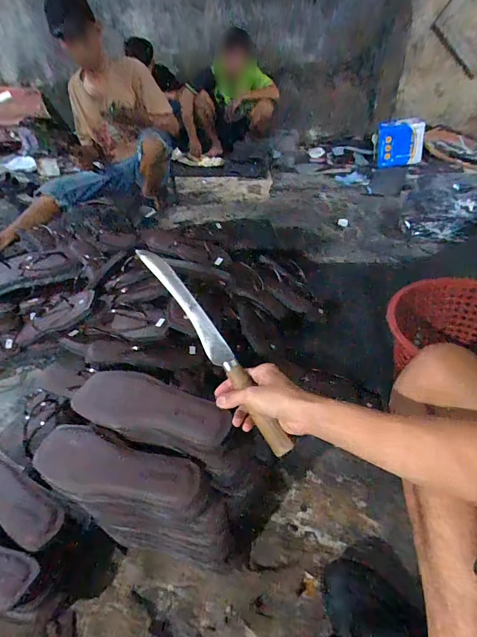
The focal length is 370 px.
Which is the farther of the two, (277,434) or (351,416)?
(277,434)

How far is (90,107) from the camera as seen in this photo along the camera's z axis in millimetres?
1609

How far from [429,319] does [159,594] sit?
0.683 metres

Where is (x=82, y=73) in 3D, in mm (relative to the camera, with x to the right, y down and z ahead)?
(-645, -1013, 1527)

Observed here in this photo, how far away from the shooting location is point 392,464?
40.1 centimetres

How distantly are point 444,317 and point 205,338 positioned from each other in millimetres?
510

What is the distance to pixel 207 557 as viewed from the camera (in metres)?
0.572

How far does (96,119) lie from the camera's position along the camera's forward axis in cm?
160.3

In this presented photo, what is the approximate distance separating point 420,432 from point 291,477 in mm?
344

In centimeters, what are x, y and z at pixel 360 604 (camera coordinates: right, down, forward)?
(17.0, 39.7, 50.4)

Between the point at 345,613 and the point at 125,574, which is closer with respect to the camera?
the point at 345,613

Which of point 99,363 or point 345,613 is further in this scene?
point 99,363

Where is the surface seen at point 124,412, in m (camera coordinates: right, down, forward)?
(-0.160, 0.132, 0.515)

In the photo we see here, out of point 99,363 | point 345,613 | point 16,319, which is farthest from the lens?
point 16,319

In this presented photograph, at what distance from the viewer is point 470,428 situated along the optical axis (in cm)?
38.1

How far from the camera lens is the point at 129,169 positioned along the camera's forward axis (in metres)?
1.624

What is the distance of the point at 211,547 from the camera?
0.581 m

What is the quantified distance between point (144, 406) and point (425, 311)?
57.6cm

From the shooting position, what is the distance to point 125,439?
1.704 ft

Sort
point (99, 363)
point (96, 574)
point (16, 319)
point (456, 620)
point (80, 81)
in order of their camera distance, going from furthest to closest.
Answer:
point (80, 81), point (16, 319), point (99, 363), point (96, 574), point (456, 620)

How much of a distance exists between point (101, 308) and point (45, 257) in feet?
1.188

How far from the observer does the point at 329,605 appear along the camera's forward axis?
51.4 cm

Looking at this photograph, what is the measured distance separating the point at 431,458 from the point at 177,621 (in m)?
0.427
